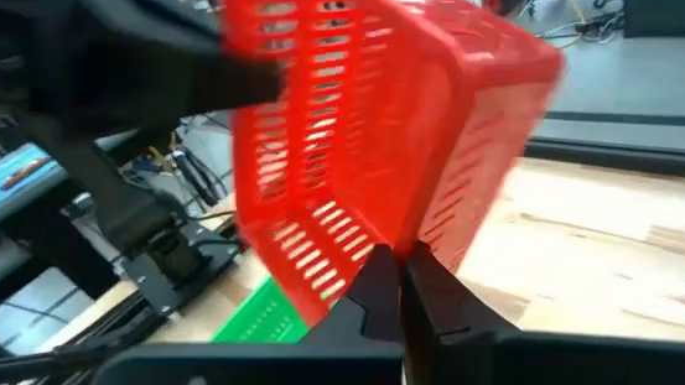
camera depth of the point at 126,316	0.567 m
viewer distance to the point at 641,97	1.896 m
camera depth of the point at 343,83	0.181 m
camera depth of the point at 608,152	0.443 m
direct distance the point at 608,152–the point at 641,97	1.892 m
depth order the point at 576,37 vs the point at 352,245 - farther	the point at 576,37
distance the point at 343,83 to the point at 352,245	0.077 m
